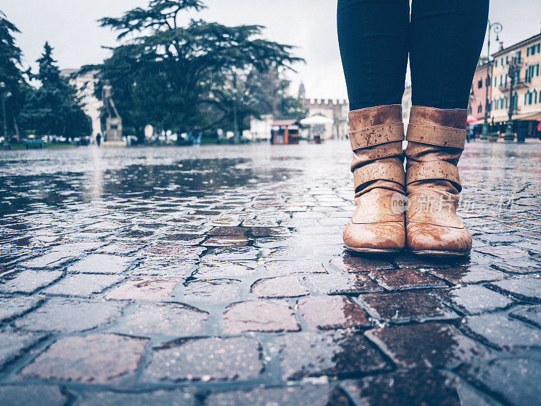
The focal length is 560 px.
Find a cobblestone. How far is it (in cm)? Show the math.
Position in the image: (88, 358)
Edge pixels: (20, 372), (143, 350)
Apparent size = √((143 - 20)² + (372 - 350)²) = 125 px
True size ≈ 12.7 cm
Depth = focal length · true size / apparent size = 560 · 12.7 / 125 = 56.9 cm
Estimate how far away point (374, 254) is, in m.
0.847
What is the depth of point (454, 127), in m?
0.895
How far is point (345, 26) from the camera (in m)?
0.883
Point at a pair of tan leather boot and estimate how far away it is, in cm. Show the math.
Position in the image: (411, 189)
Edge pixels: (399, 105), (411, 251)
Apparent size = √((411 - 399)² + (251 - 105)²) = 146 px
True size ≈ 23.3 cm
Depth = focal length · true size / apparent size = 560 · 23.3 / 146 = 89.4 cm
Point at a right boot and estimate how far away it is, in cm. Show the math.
Position in the image: (377, 181)
Edge pixels: (377, 253), (378, 107)
Apparent size = √((378 - 377)² + (253 - 107)²) = 146 px
True size ≈ 23.3 cm
Depth = focal length · true size / apparent size = 560 · 23.3 / 146 = 89.4 cm
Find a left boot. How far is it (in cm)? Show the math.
Position in the image: (435, 183)
Edge pixels: (433, 107), (437, 256)
Apparent size = √((437 - 433)² + (256 - 107)²) = 149 px
True size ≈ 23.5 cm
Depth = focal length · true size / apparent size = 560 · 23.5 / 149 = 88.3 cm
